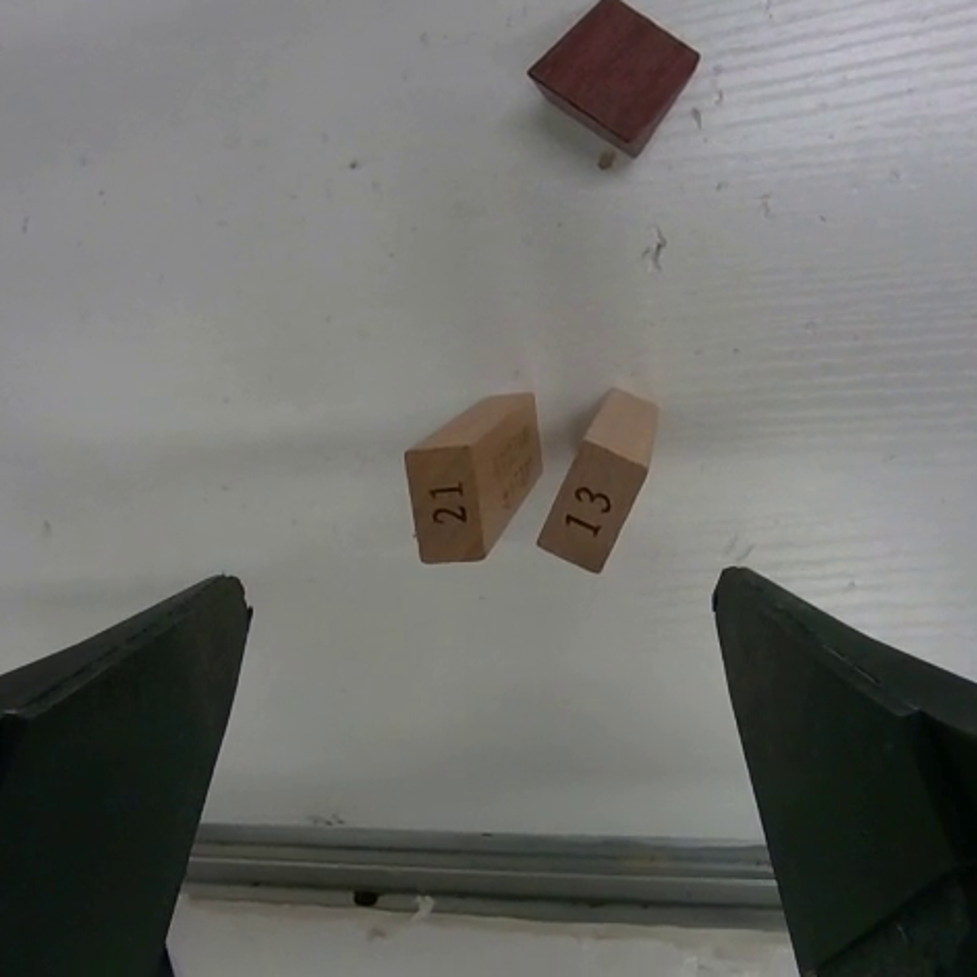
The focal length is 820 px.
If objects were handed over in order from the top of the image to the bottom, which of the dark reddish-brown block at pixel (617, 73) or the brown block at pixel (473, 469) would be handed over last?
the brown block

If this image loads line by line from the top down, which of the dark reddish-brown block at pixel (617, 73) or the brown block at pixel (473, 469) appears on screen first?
the dark reddish-brown block

